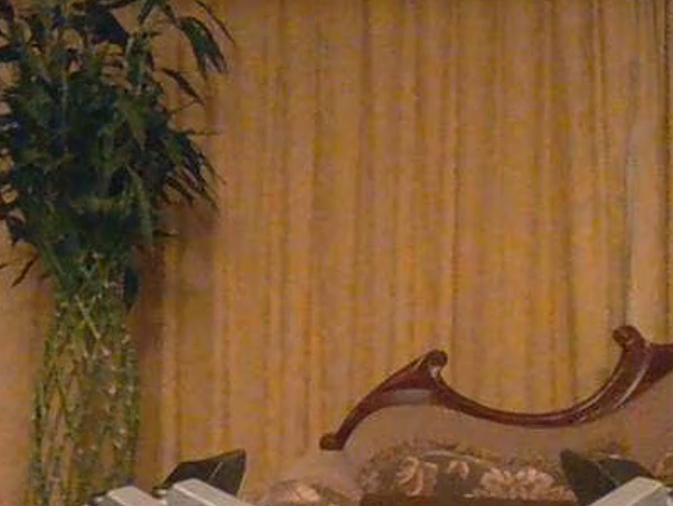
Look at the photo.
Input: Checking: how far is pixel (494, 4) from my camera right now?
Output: 2.55 m
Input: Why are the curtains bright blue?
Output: The curtains aren't blue; they're a golden tan colour.
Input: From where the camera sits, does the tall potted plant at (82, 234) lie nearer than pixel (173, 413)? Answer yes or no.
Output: yes
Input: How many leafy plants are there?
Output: Just one
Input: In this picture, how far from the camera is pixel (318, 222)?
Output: 2.58 m
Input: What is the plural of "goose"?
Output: Geese
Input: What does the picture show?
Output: A floral-upholstered seat with a carved wooden frame stands before a long pleated curtain, with greenery to the left and gripper parts along the bottom edge.
